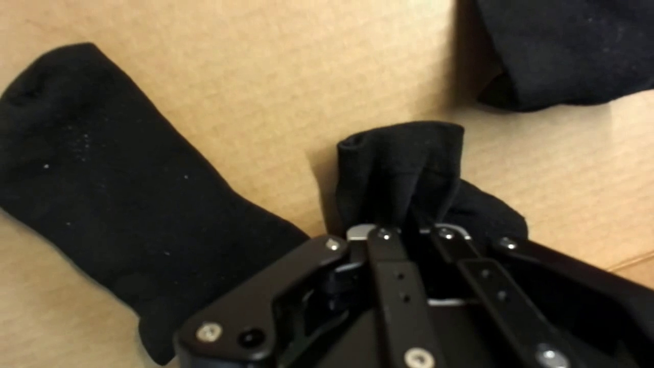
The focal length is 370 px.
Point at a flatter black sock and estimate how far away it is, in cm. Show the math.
Location: (138, 199)
Edge pixels: (65, 255), (182, 137)
Apparent size = √((182 - 65)² + (255 - 137)²) = 166 px
Physical size ≈ 7.2 cm
Depth = focal length × physical size / apparent size = 370 × 7.2 / 166 = 16.0 cm
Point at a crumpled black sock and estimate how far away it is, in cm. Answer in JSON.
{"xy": [401, 163], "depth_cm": 14.5}
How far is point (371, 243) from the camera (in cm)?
12.3
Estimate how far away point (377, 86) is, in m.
0.17
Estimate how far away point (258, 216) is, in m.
0.17
